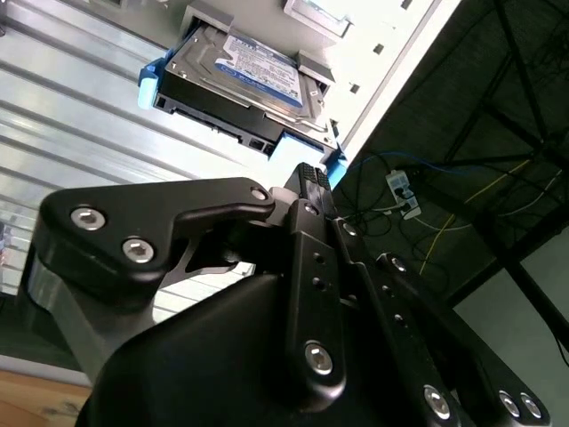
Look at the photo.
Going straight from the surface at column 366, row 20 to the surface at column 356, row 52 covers 2.8 cm.
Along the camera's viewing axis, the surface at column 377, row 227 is 148.5 cm out.
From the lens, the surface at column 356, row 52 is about 31.1 cm away.
